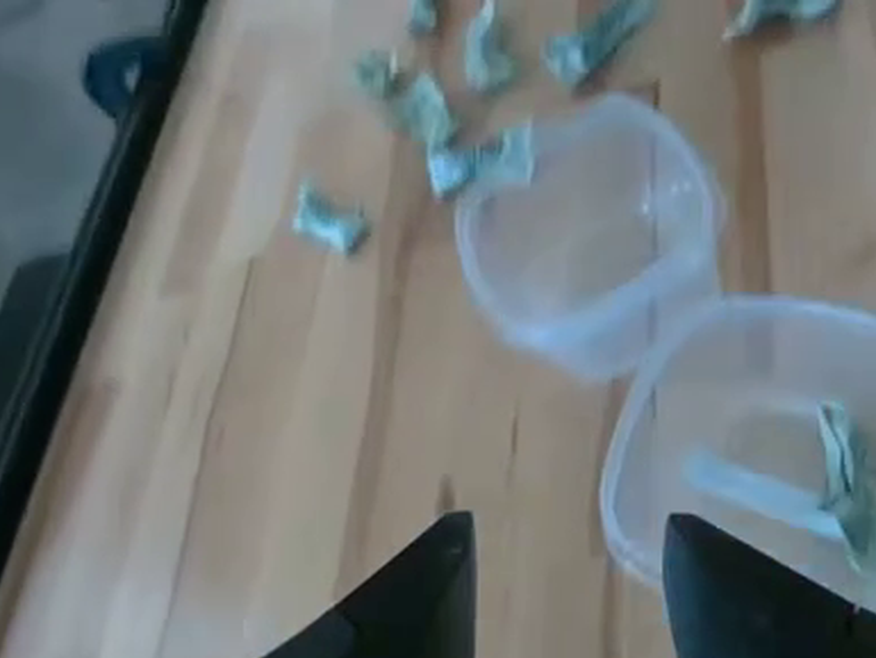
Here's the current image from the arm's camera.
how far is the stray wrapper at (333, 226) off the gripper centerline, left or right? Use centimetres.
Left: 9.9 centimetres.
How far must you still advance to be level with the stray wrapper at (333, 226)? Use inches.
Roughly 11.5 inches.
